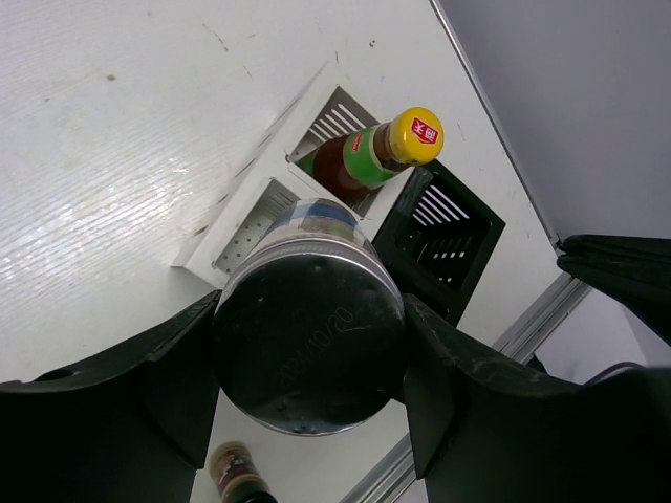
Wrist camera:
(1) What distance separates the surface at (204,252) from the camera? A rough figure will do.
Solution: 27 centimetres
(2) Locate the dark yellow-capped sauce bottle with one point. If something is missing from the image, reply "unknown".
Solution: (372,157)
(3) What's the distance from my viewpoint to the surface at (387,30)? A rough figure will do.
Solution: 49 centimetres
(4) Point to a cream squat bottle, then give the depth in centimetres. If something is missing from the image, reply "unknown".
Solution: unknown
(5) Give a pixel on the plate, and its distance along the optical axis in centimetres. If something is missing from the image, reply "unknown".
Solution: unknown
